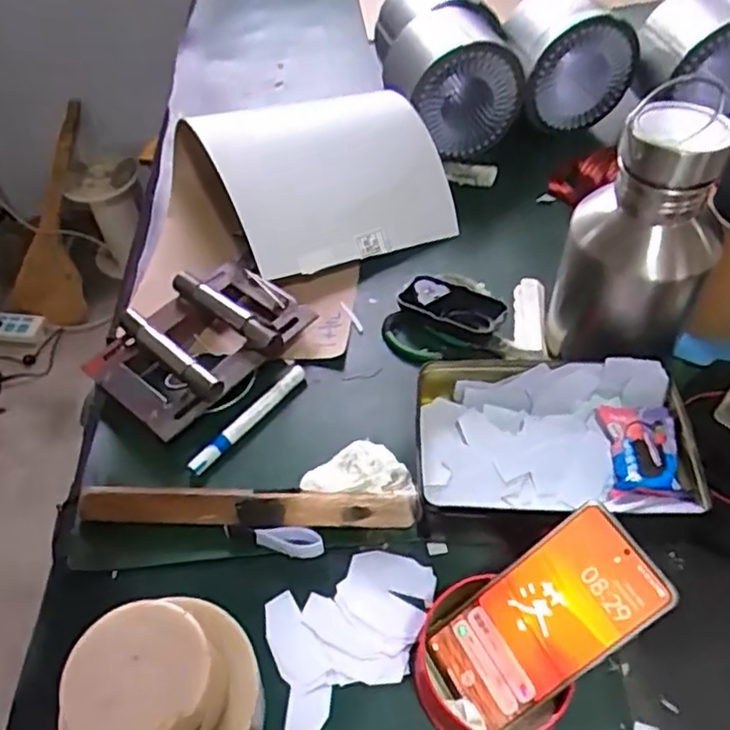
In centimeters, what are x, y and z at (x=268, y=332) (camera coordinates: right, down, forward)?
(-9.3, -3.2, 63.3)

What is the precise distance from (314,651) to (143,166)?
1.30 meters

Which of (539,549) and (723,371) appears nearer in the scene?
(539,549)

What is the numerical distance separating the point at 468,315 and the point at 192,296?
0.29m

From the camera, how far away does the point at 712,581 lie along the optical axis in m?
0.52

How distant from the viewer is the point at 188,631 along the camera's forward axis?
359mm

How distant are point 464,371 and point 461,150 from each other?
39.4cm

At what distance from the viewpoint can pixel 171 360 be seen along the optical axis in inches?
25.42

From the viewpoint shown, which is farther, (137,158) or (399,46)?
(137,158)

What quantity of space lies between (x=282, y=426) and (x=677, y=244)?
0.38 metres

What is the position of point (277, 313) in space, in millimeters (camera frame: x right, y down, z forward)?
(-92, -55, 687)

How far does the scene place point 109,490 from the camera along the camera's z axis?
559mm

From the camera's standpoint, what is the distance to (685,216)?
0.51 metres

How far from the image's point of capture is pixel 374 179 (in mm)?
887

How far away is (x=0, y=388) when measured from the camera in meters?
1.72

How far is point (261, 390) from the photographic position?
25.18 inches

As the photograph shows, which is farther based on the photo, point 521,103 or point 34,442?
point 34,442

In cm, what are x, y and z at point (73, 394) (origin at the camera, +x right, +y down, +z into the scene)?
(-72.2, 7.2, 161.7)

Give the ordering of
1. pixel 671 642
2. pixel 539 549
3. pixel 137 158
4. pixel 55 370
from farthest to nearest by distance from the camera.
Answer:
pixel 55 370, pixel 137 158, pixel 671 642, pixel 539 549

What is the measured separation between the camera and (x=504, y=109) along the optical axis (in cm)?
84.2

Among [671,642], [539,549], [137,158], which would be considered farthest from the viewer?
[137,158]

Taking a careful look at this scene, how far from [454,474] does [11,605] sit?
1.21 metres

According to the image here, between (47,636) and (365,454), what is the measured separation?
291mm
